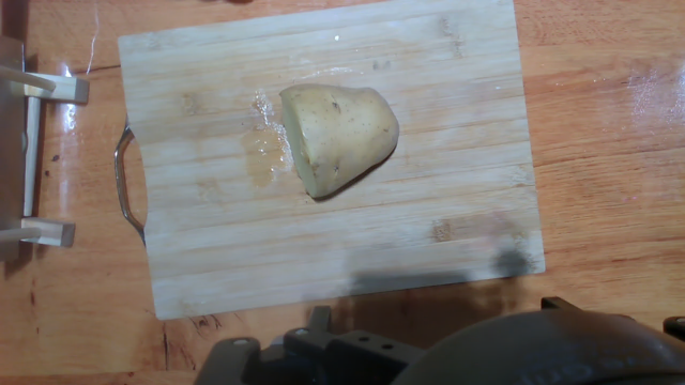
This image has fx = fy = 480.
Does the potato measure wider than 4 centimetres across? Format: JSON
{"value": true}

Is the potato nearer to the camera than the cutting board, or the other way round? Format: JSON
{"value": "potato"}

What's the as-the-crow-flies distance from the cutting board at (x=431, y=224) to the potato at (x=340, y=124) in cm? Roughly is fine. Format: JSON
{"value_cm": 12}

